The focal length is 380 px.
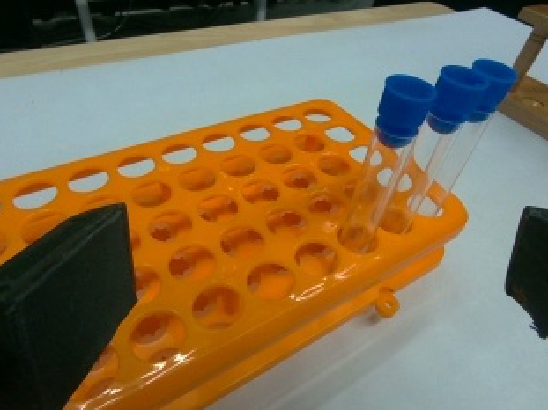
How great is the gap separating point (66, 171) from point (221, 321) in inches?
4.24

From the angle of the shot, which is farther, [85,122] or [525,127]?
[525,127]

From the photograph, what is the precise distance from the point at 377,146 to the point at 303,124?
0.102m

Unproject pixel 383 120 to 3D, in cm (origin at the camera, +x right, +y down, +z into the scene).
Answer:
(3.6, -2.7, 12.3)

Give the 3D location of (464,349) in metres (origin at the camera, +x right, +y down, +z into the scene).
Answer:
(0.094, 0.071, 0.185)

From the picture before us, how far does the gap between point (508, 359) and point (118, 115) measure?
0.993 feet

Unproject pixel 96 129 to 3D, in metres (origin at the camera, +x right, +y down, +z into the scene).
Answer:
(-0.132, -0.056, 0.287)

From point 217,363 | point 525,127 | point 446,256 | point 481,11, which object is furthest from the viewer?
point 481,11

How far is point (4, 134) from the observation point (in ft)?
0.897

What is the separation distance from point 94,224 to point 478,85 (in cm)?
12.4

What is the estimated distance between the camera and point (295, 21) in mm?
525

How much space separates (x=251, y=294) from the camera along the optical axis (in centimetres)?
14.3

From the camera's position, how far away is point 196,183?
0.627 feet

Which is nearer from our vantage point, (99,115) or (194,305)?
(194,305)

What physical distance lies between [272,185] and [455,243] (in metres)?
0.127

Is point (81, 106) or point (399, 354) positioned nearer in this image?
point (399, 354)

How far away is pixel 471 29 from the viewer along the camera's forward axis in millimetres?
514

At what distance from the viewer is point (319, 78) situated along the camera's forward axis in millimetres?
372

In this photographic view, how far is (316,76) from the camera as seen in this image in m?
0.374

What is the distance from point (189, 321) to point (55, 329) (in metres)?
0.075

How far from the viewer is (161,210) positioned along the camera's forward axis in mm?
170

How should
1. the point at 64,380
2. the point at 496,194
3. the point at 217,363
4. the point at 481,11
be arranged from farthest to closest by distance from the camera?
1. the point at 481,11
2. the point at 496,194
3. the point at 217,363
4. the point at 64,380

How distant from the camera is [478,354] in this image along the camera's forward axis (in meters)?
0.184
